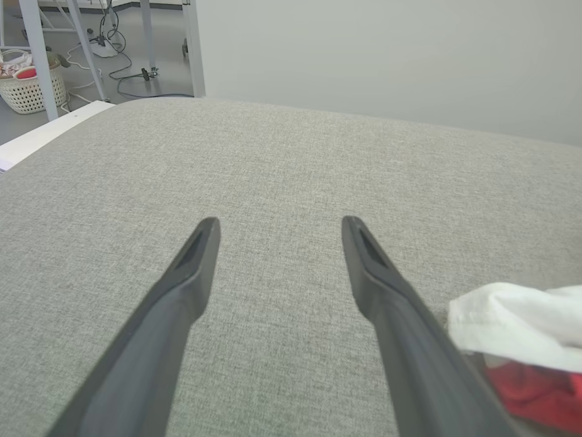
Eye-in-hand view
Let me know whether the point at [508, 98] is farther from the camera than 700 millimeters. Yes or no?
No
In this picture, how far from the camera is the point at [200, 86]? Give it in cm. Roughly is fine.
About 64 centimeters
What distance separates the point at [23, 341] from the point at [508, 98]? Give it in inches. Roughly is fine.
About 27 inches
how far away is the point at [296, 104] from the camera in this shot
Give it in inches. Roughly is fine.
About 24 inches
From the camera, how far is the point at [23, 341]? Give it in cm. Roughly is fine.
About 15 centimeters
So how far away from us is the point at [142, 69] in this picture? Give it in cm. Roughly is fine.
About 134 centimeters
